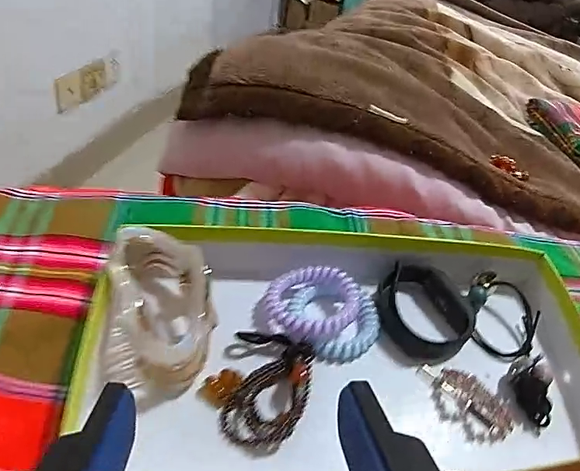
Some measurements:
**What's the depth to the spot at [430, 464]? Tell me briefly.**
83mm or so.

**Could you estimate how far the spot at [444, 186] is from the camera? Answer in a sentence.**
Its depth is about 460mm.

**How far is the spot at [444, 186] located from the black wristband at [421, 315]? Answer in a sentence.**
I get 215mm.

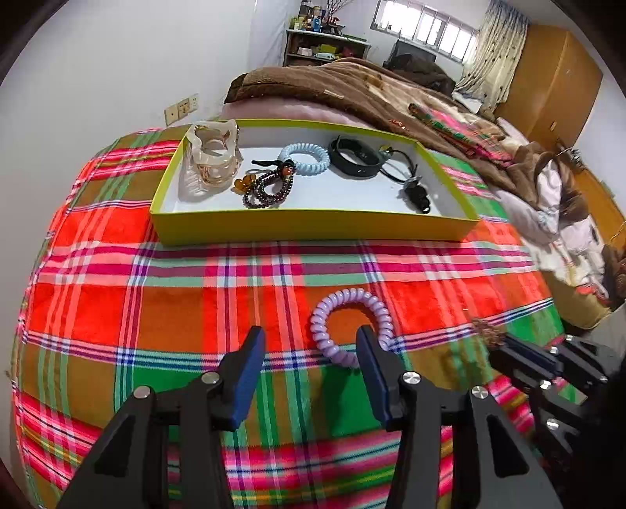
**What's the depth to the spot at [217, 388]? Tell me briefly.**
72mm or so.

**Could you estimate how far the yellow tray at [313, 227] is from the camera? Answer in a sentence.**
Its depth is about 164mm.

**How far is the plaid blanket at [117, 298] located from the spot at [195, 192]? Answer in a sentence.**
I get 113mm.

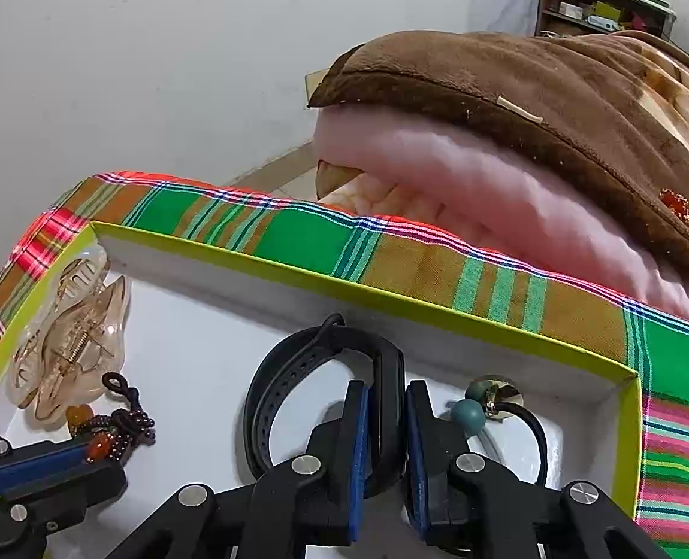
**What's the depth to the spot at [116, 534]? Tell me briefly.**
101mm or so.

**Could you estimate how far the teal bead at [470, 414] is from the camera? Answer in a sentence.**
Its depth is about 112mm.

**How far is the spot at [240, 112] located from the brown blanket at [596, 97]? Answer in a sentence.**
I get 847mm.

